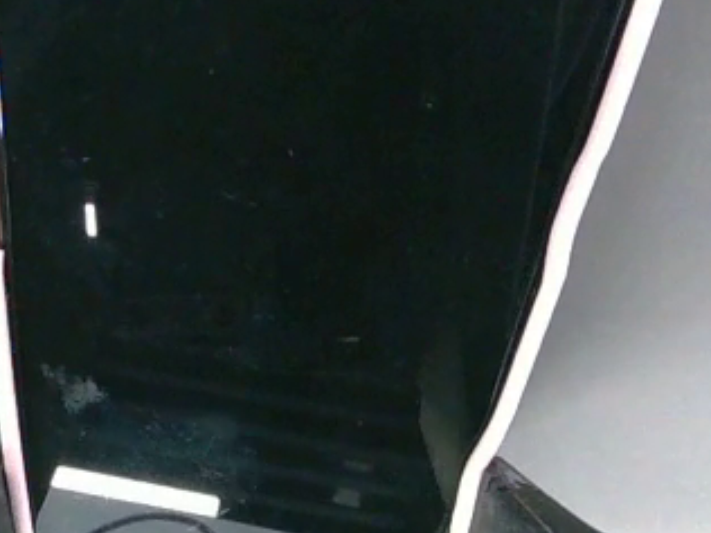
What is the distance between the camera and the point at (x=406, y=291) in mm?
Roughly 123 millimetres

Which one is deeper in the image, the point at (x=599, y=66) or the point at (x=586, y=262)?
The point at (x=586, y=262)

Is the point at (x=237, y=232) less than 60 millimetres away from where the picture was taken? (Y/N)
N

